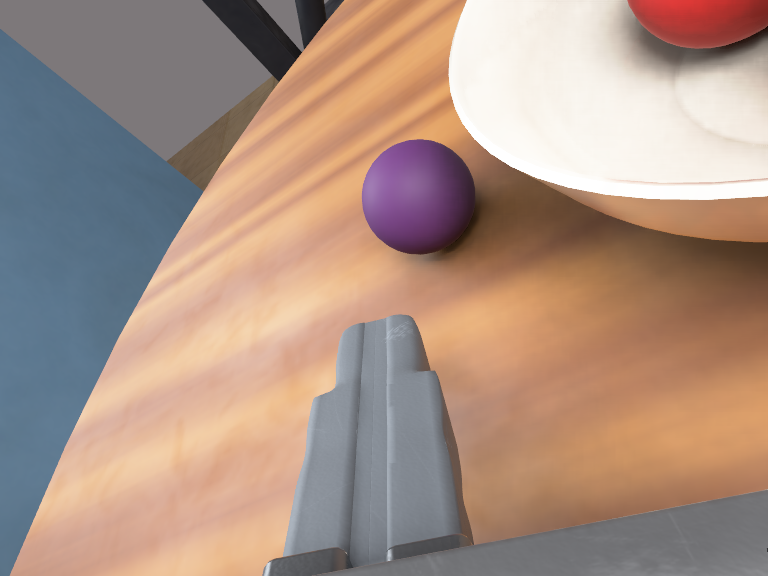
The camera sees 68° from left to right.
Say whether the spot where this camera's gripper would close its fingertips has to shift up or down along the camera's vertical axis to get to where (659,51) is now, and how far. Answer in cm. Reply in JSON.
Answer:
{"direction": "up", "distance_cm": 9.5}

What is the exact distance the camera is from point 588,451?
0.144 m

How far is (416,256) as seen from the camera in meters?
0.225

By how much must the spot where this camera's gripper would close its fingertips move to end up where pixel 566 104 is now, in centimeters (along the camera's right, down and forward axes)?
(6.0, -7.8, 3.6)

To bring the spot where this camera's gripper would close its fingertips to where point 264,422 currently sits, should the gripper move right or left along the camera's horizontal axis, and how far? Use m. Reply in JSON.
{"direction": "left", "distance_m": 0.048}

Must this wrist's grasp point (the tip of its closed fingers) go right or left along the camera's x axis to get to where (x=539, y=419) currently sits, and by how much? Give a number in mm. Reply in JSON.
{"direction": "right", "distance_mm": 42}

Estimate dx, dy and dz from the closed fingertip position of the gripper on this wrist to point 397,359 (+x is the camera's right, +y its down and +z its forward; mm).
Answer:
(3, -1, -25)

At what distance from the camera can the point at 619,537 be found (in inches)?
2.38

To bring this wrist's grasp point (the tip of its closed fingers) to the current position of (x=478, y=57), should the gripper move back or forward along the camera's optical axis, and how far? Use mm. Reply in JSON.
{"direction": "forward", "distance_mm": 28}

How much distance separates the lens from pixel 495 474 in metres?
0.156

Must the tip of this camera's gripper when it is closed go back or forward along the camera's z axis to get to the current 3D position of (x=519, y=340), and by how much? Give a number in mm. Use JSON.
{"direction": "forward", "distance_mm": 21}

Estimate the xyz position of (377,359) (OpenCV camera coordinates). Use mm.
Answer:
(-1, 16, 131)

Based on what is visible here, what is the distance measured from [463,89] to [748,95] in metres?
0.081

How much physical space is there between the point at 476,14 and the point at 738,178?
9.7cm

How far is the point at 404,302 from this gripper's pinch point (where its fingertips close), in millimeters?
63

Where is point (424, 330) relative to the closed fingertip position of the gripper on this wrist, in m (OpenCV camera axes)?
(0.014, -0.002, 0.047)

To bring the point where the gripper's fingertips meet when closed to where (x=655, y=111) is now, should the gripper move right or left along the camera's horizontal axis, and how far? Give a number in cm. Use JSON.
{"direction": "right", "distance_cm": 8.3}

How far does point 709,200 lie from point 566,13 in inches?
5.36

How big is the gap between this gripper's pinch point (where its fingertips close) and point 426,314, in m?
0.053

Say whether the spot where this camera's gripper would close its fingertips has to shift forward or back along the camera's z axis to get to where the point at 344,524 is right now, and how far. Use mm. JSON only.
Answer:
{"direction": "back", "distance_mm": 65}
